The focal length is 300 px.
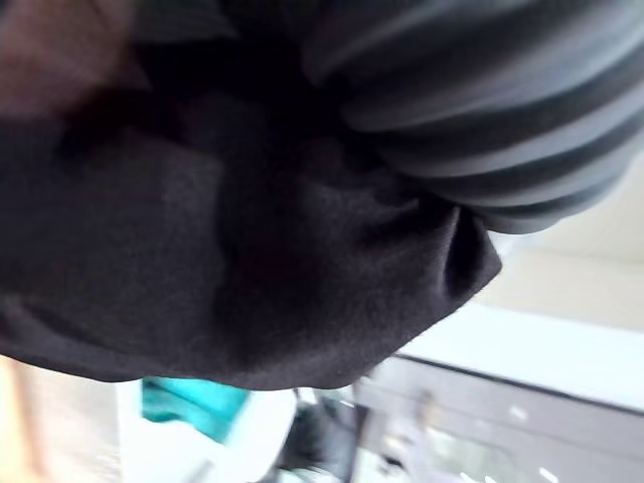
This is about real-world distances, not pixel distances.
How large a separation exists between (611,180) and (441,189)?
0.112ft

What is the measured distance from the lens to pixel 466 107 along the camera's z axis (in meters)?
0.05

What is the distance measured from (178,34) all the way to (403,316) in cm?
8.9

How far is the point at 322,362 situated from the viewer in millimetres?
71

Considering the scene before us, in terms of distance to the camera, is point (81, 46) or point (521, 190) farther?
point (81, 46)

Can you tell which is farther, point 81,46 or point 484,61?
point 81,46

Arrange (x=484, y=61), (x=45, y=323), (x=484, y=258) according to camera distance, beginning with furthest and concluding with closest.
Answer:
(x=45, y=323) → (x=484, y=258) → (x=484, y=61)

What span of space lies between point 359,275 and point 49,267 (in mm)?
94

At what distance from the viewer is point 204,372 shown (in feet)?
0.24

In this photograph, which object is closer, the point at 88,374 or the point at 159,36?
the point at 159,36

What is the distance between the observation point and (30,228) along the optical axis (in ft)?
0.31

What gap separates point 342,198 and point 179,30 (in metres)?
0.06

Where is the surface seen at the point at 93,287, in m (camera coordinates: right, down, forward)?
(-0.064, 0.010, 0.082)

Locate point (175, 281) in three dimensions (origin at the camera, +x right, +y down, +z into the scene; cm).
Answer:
(-3.7, 0.7, 7.2)

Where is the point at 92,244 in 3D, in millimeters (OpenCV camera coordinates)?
(-64, -2, 82)

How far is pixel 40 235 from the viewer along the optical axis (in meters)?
0.09

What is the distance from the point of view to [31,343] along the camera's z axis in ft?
0.36

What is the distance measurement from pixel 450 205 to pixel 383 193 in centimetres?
1.5

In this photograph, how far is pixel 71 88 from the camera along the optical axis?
97mm

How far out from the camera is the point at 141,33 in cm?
8.3

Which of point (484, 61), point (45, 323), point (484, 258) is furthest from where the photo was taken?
point (45, 323)

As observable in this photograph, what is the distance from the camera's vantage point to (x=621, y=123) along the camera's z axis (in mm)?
53
